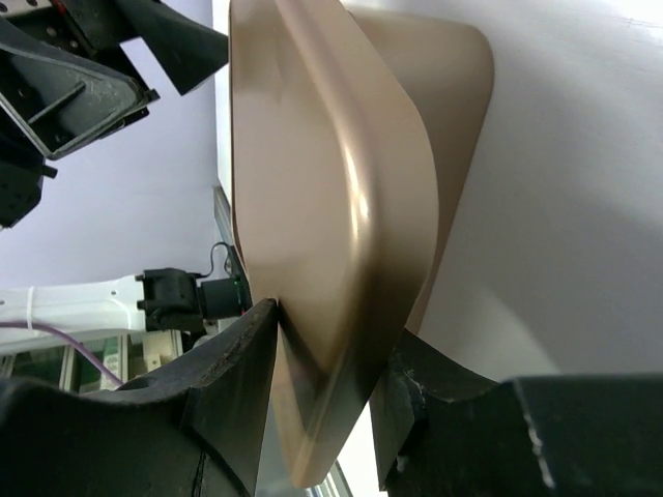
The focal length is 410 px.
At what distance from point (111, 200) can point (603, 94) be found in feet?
2.730

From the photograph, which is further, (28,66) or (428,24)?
(28,66)

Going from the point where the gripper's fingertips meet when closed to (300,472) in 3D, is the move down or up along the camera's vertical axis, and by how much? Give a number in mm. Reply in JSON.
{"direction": "down", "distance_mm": 59}

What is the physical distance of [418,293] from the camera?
0.274ft

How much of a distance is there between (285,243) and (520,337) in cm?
9.0

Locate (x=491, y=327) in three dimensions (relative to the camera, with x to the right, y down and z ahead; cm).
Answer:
(6.2, 3.0, 15.9)

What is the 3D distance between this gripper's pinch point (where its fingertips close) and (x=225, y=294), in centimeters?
49.1

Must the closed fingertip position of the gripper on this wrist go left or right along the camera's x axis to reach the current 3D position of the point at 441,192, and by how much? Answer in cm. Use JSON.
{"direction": "right", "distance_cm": 4.8}

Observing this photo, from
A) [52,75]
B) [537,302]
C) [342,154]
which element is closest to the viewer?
[342,154]

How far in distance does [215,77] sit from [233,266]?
329 millimetres

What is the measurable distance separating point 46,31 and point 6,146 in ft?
0.398

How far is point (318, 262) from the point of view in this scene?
3.88 inches

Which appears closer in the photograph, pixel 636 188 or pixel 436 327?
pixel 636 188

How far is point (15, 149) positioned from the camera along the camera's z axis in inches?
13.86

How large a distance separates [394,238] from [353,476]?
11.86 inches

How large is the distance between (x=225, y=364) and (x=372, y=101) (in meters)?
0.062

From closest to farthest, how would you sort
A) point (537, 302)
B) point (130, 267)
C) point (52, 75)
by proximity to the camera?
point (537, 302), point (52, 75), point (130, 267)

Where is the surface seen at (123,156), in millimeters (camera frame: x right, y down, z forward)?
(-381, -172, 738)

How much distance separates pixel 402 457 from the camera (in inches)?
2.69

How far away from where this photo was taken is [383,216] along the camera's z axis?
7.5 cm

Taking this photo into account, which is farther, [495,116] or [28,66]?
[28,66]

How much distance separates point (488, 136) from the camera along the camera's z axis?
14.8cm

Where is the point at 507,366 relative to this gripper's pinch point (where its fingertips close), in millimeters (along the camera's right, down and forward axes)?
(71, 24, 4)

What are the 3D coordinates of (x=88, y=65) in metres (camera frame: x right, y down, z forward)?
(-0.140, -0.106, 0.232)

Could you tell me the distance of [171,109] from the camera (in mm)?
721

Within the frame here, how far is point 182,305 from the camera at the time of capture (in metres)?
0.570

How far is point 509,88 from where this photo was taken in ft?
0.448
